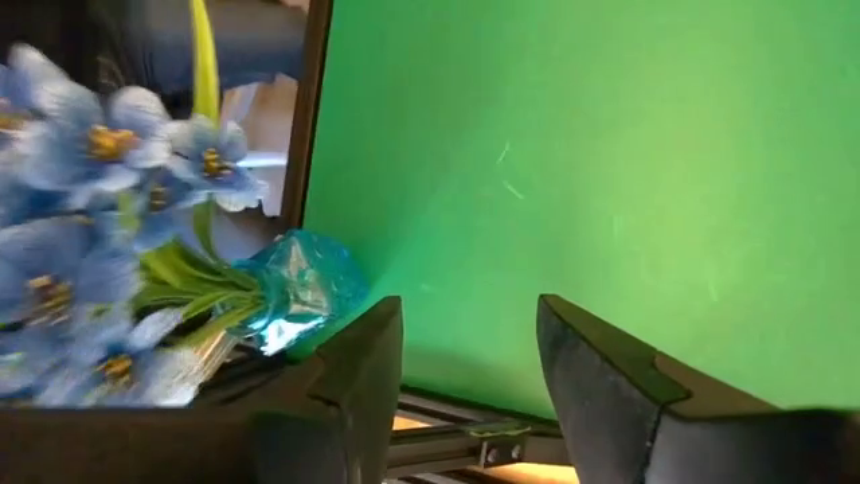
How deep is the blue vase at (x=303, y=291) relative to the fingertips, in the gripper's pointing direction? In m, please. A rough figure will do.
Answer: 0.15
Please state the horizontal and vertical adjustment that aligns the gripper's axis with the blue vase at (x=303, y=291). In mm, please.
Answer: left by 89 and down by 69
